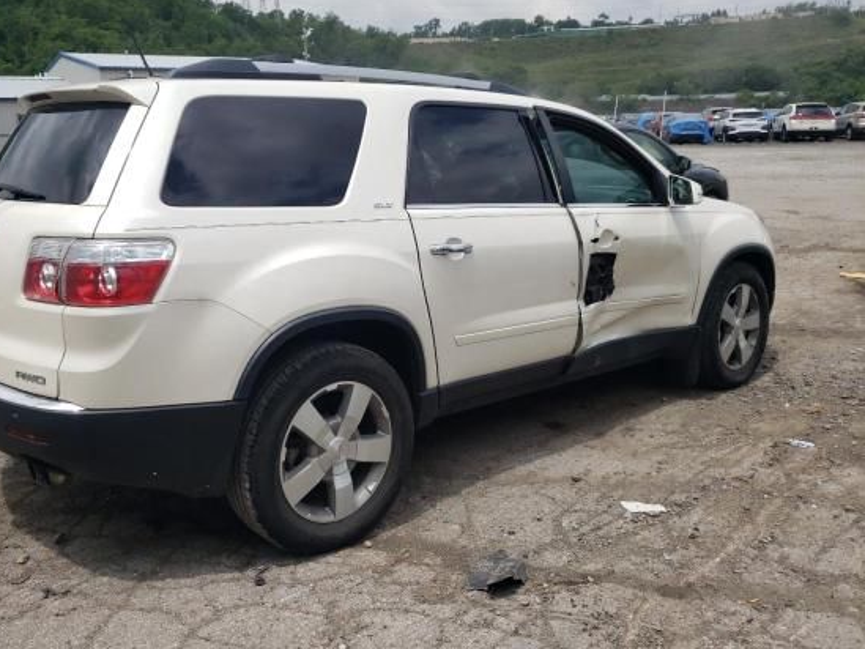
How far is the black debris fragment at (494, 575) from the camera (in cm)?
324.6
